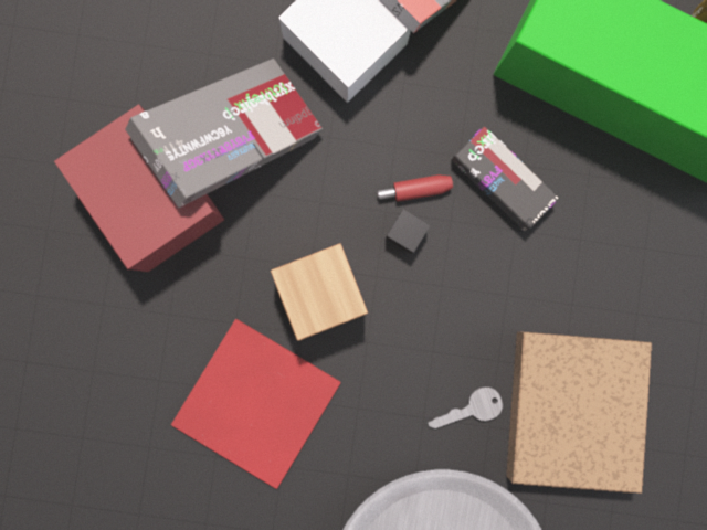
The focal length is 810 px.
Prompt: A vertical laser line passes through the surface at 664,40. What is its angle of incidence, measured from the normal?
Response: 0°

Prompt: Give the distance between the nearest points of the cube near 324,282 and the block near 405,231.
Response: 2.8 centimeters

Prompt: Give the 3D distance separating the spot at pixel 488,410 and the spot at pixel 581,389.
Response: 5.7 centimeters

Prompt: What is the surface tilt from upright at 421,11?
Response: 58°

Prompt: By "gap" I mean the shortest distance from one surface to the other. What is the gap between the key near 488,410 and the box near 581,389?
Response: 0.6 centimeters

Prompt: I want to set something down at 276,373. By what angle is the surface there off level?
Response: 0°

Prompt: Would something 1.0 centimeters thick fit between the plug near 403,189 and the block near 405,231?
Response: no

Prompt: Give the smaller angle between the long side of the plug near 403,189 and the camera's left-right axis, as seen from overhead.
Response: 10°

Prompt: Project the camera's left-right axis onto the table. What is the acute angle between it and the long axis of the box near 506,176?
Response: 44°

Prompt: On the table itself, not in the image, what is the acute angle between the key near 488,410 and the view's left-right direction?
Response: 29°

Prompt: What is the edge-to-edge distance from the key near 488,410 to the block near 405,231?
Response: 9.3 centimeters

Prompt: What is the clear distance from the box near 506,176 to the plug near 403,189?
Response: 0.9 centimeters

